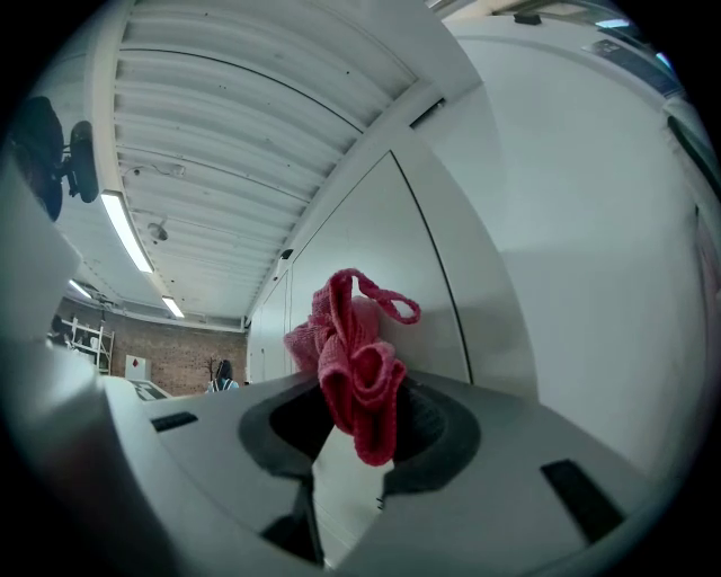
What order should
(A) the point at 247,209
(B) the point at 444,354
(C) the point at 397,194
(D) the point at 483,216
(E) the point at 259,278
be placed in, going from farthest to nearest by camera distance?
(E) the point at 259,278 > (A) the point at 247,209 > (D) the point at 483,216 > (C) the point at 397,194 > (B) the point at 444,354

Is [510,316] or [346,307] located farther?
[346,307]

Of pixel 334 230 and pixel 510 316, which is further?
pixel 334 230

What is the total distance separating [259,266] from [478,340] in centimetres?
251.6

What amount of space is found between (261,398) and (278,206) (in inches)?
64.02

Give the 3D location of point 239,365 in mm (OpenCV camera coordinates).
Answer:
(-3186, 2159, 3710)

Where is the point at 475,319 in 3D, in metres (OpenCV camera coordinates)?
(0.059, 0.018, 0.076)

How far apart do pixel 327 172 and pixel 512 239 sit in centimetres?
124.5

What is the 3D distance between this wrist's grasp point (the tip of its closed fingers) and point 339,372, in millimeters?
32

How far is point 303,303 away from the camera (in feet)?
0.815

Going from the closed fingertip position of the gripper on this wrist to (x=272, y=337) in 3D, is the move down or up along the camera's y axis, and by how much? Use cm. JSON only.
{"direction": "down", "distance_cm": 7.4}

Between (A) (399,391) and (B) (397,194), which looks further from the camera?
(B) (397,194)

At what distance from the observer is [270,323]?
0.394m

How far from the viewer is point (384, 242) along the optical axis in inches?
5.43

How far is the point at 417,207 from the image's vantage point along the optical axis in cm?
11.6

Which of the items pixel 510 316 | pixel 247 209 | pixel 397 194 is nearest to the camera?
pixel 510 316

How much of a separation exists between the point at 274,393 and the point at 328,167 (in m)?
1.393

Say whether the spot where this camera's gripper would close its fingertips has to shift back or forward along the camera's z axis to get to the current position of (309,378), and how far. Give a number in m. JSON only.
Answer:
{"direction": "back", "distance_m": 0.025}

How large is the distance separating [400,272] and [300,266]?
216mm

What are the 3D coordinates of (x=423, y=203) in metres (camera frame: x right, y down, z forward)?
(0.046, -0.059, 0.113)

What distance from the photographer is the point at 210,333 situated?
347.1 cm

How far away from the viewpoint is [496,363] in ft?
0.209

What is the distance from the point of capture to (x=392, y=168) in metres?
0.144

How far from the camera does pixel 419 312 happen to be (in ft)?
0.357

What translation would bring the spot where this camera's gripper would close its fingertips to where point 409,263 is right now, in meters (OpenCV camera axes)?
(0.042, -0.068, 0.009)

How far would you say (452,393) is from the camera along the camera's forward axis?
0.208 ft

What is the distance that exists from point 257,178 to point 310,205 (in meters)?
0.478
